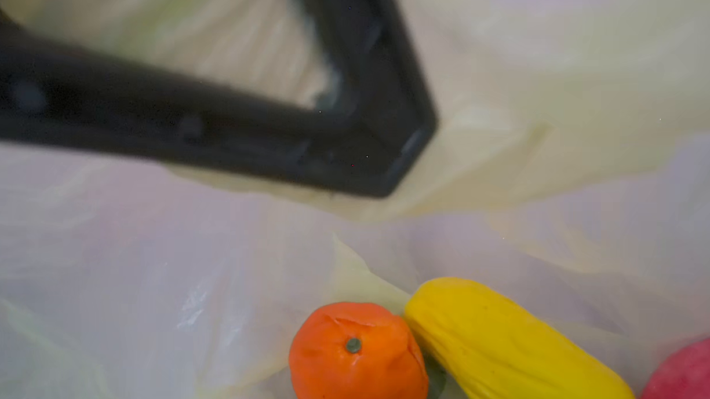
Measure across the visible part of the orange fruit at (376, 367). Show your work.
Real size ≈ 7.2 cm
Edges: (289, 364), (425, 369)
Size in the image = √((425 − 289)² + (369 − 364)²) = 136 px
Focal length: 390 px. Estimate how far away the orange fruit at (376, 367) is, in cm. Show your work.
Distance = focal length × real size ÷ size in the image = 390 × 7.2 ÷ 136 = 20.6 cm
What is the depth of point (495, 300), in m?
0.21
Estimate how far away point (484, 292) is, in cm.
22.0
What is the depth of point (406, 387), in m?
0.20
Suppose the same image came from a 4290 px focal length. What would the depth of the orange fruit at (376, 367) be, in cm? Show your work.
Distance = focal length × real size ÷ size in the image = 4290 × 7.2 ÷ 136 = 227.1 cm
